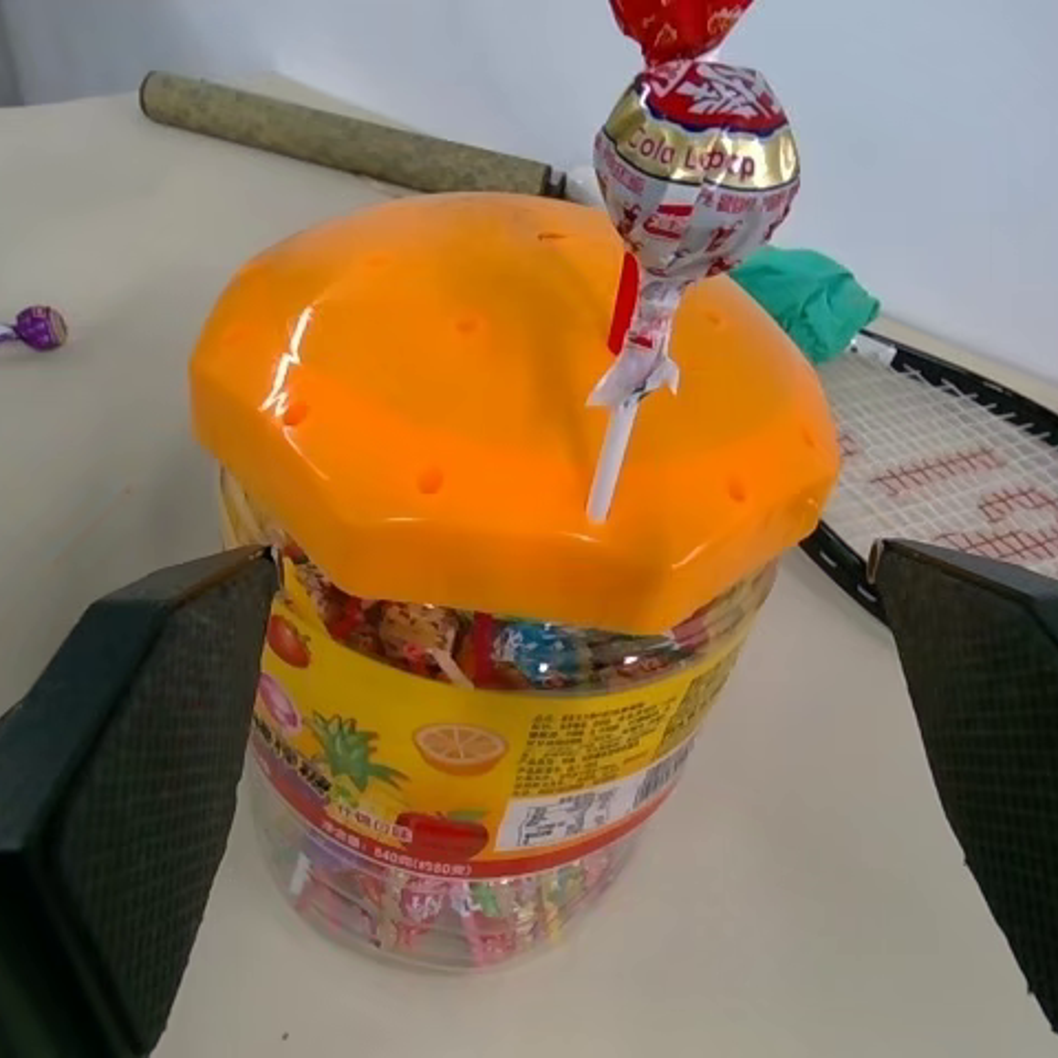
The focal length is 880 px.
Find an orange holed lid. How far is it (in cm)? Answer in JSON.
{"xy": [490, 397], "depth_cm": 16.3}
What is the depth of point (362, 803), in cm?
19.9
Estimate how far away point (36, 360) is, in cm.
46.1
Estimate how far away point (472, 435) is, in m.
0.16
